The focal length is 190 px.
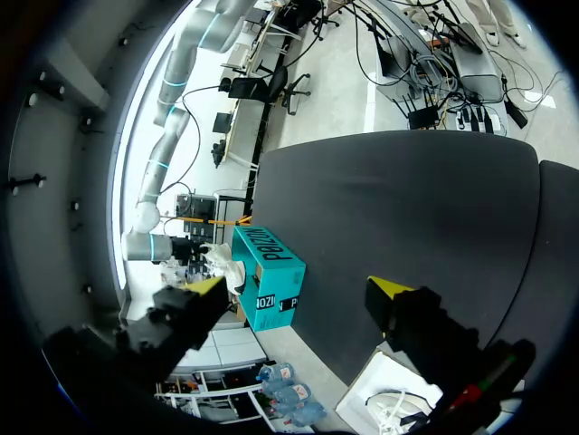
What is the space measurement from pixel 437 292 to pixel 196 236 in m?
3.011

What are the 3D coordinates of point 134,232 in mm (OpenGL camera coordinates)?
(-528, -64, -465)

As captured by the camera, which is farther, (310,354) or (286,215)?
(310,354)

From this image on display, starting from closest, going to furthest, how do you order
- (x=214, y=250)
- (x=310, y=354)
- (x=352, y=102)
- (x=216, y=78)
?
(x=214, y=250) → (x=352, y=102) → (x=310, y=354) → (x=216, y=78)

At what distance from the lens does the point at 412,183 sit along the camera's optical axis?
332 mm

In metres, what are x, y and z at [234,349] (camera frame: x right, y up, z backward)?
(-0.983, -2.270, -2.475)

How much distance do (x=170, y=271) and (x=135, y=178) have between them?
5.862 ft

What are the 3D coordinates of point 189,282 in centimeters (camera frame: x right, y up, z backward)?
(-195.5, -129.6, -302.8)

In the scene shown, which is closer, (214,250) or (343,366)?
(343,366)

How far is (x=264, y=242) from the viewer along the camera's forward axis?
74.0cm

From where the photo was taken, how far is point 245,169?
3.267 m

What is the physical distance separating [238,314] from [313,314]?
3010mm

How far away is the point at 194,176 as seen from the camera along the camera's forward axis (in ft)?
9.281

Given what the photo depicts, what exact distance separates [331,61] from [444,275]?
2487mm

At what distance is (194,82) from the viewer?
2.390m

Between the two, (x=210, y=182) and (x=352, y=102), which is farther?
(x=210, y=182)

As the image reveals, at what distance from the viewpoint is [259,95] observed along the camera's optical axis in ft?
6.866

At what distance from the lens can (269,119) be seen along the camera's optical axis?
324.9 cm

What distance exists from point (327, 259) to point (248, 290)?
1.619 feet

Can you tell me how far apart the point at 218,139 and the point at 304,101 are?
1577mm

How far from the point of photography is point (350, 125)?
1525mm

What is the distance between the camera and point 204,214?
270.0 centimetres

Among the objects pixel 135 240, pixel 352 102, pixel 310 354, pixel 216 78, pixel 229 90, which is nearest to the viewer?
pixel 135 240
